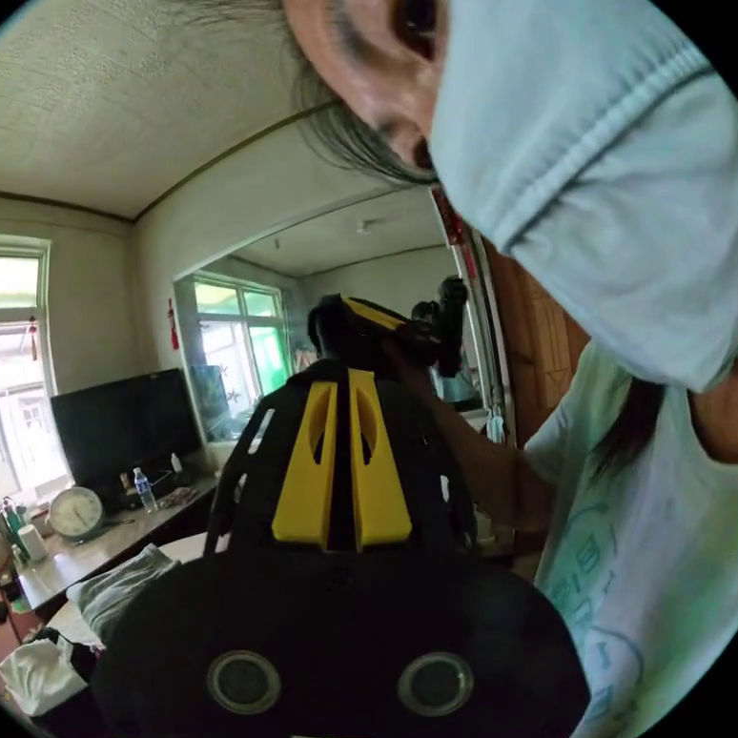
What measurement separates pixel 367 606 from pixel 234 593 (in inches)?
1.07

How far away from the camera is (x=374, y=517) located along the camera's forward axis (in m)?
0.064

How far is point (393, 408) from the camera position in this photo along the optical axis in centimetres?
9.9

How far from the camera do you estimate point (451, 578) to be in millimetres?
46

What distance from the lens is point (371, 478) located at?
7.4cm

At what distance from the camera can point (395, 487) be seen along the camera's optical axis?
72 mm

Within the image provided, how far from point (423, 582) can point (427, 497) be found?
26 millimetres

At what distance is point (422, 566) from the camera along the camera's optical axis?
0.048 metres

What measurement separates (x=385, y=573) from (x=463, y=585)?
0.057 ft

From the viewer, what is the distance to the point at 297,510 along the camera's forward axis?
0.063 m

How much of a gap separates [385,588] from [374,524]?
1.9 centimetres

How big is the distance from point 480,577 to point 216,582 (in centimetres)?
5.7

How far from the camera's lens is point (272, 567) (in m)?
0.045

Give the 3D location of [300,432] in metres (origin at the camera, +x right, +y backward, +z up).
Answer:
(-0.022, -0.085, -0.021)

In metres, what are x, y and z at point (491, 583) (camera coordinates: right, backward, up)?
(0.028, -0.045, -0.047)

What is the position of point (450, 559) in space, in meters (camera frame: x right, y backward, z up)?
(0.019, -0.050, -0.042)

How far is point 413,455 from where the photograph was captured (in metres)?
0.082

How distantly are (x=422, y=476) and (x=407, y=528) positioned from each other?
0.70 inches
